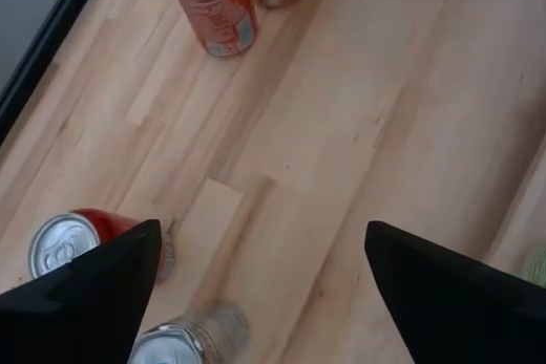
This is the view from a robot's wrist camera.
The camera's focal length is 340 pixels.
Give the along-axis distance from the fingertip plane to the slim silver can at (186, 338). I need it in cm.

About 4.9 cm.

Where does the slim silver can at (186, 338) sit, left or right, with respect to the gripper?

Left.

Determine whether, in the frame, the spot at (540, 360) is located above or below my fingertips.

Below.

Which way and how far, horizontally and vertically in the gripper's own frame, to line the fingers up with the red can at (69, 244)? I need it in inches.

4.6 in to the left, 2.3 in down.

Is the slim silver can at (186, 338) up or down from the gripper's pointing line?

Down.

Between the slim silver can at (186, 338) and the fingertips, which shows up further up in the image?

The fingertips.

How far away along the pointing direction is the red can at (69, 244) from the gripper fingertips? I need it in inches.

About 3.7 in.

